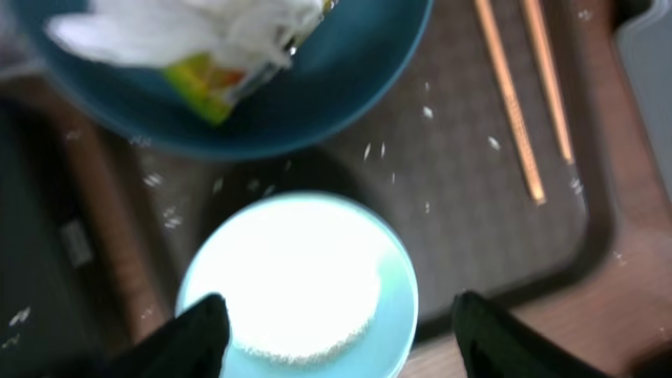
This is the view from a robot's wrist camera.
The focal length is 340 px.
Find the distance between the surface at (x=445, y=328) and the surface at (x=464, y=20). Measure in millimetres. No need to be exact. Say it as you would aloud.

two hundred three millimetres

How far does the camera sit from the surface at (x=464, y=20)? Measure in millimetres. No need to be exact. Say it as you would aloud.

two hundred seventeen millimetres

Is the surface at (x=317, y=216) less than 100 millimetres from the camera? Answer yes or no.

no

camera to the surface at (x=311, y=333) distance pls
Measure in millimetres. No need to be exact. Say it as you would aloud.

two hundred ten millimetres

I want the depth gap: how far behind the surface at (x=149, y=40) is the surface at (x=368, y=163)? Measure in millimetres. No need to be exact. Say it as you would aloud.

fifty-four millimetres

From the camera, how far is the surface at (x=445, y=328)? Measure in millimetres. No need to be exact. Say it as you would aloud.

two hundred thirty-one millimetres

